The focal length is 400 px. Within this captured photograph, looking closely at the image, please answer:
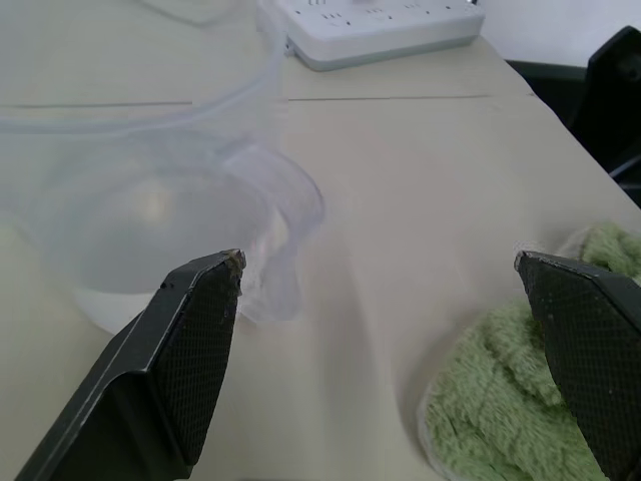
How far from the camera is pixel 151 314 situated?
65 millimetres

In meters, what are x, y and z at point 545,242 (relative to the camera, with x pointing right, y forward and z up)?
(0.130, 0.224, 0.000)

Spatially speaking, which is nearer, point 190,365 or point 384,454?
point 190,365

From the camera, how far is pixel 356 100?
29.3 centimetres

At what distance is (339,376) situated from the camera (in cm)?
16.0

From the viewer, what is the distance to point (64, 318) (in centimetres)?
15.6

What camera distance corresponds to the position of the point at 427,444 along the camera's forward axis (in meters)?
0.148

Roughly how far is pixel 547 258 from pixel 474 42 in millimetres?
381

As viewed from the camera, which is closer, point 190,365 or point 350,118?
point 190,365

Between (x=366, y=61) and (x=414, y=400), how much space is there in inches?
10.78

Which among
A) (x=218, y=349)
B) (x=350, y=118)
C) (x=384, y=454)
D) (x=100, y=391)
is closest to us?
(x=100, y=391)

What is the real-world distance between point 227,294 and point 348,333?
0.095 m

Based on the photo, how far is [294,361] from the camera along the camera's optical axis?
0.161 metres

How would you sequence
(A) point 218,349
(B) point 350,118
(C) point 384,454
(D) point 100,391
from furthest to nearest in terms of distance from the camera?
(B) point 350,118
(C) point 384,454
(A) point 218,349
(D) point 100,391

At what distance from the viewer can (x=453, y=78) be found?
0.340 meters

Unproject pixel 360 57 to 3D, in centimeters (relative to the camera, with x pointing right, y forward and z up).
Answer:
(3.5, 32.0, 15.1)

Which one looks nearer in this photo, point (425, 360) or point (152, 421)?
point (152, 421)

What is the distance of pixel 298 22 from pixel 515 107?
0.190 m

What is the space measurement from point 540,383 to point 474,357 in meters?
0.029

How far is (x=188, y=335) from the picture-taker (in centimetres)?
6.6

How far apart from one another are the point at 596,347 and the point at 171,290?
0.251 ft

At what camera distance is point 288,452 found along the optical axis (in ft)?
0.453

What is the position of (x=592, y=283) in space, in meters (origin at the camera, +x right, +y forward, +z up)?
(0.050, 0.072, -0.008)
